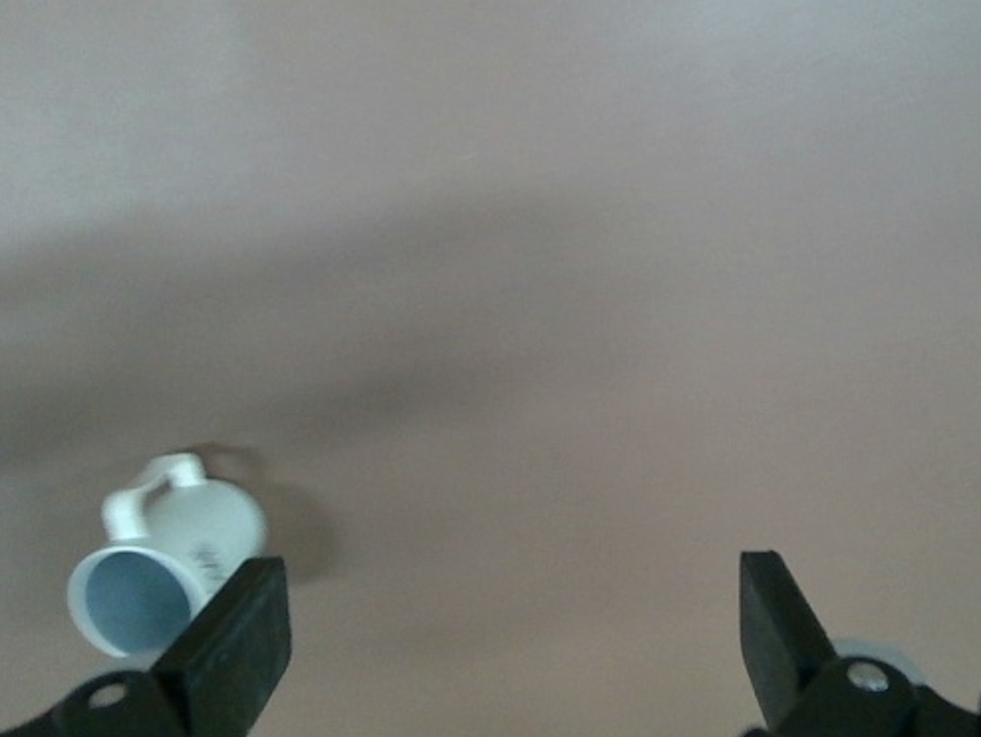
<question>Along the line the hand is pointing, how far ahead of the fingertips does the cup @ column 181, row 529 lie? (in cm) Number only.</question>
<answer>31.6</answer>
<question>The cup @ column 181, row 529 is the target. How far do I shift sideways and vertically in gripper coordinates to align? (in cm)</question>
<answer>left 23.5 / down 13.5</answer>
